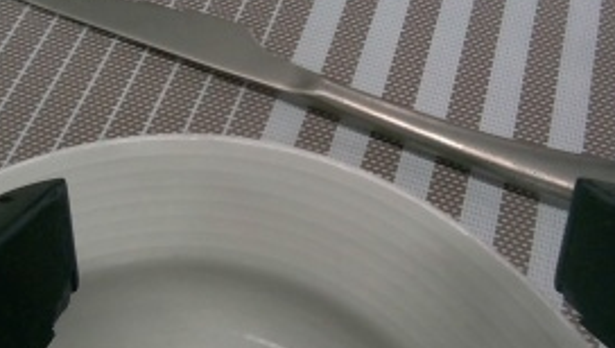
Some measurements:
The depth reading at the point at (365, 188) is 120 mm.
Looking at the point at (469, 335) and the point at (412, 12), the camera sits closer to the point at (469, 335).
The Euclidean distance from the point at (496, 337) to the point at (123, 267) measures 87 mm.
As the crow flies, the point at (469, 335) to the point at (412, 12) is 120 mm.
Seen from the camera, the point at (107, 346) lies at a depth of 123 mm.
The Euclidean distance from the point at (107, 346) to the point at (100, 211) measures 36 mm.
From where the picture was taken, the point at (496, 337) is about 112 mm away.
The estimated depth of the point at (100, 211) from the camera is 116 mm.
